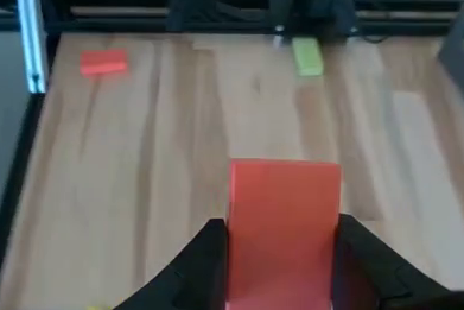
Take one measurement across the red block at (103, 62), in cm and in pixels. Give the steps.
True span ~ 6.1 cm
Opposite edges: (81, 64), (128, 60)
Apparent span = sqrt((128 - 81)**2 + (64 - 60)**2) = 47 px
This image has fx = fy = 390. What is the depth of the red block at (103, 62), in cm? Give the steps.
Distance from the camera = focal length * true span / apparent span = 390 * 6.1 / 47 = 50.6 cm
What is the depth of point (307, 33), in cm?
54.9
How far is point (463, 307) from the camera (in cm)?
4.0
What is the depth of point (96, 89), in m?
0.501
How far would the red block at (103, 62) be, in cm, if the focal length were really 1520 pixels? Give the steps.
Distance from the camera = focal length * true span / apparent span = 1520 * 6.1 / 47 = 197.3 cm
